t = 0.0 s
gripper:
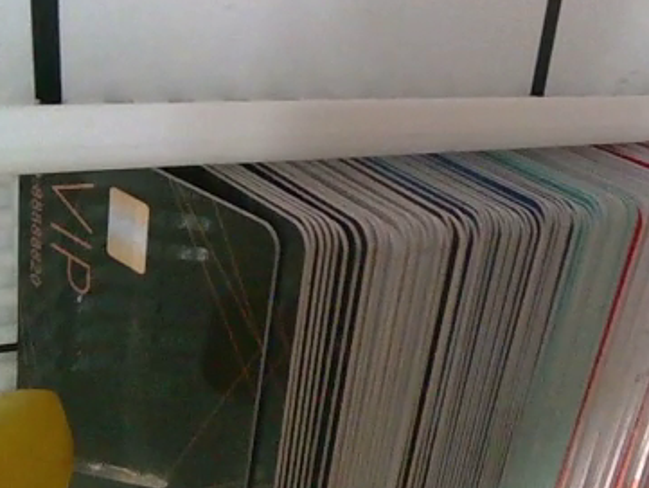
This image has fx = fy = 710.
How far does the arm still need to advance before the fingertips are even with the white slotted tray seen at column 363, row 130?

20 mm

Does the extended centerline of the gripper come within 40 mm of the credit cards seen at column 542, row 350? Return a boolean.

true

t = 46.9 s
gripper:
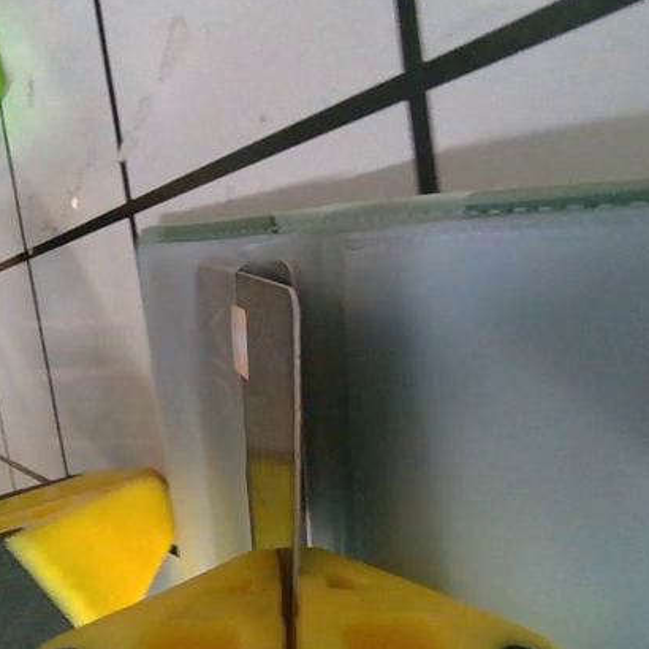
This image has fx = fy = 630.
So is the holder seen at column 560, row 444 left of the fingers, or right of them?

right

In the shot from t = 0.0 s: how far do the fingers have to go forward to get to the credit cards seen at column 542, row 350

13 mm

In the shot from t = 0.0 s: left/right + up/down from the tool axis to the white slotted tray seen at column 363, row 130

left 7 mm, then up 33 mm

